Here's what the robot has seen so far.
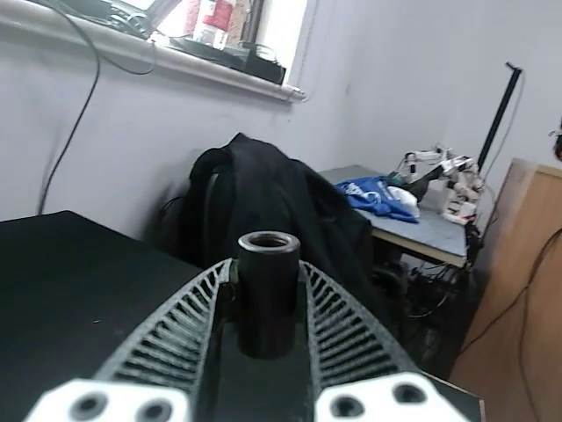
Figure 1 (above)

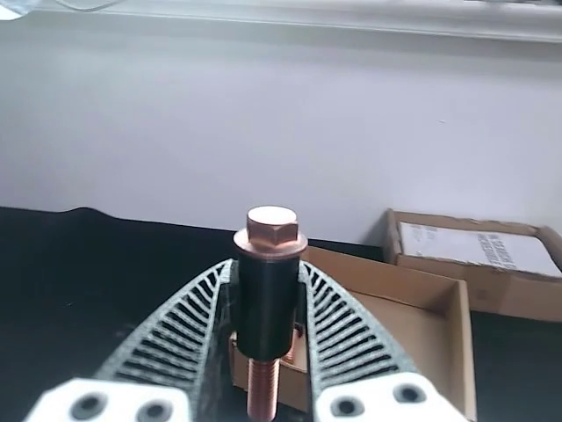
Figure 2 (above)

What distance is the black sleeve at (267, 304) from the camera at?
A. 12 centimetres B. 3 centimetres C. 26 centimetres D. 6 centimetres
A
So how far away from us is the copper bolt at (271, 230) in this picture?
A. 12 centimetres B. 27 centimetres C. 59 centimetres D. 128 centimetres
A
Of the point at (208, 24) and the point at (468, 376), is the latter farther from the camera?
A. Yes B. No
B
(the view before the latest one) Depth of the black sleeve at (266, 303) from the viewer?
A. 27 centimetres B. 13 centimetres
B
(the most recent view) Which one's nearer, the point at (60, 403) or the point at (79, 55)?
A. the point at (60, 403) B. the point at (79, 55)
A
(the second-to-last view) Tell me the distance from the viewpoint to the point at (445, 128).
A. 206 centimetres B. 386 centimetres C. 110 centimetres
A
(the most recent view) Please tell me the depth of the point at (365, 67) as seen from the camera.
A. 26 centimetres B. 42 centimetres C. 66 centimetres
B
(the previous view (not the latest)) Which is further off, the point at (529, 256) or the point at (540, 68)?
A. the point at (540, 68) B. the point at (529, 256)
A
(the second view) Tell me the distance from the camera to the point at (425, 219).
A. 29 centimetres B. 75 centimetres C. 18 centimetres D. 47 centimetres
D
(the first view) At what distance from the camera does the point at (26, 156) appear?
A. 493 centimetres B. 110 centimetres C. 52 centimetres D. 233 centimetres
C
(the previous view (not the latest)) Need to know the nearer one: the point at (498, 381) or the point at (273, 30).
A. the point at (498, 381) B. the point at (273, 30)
B
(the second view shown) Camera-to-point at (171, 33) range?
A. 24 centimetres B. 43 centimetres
B
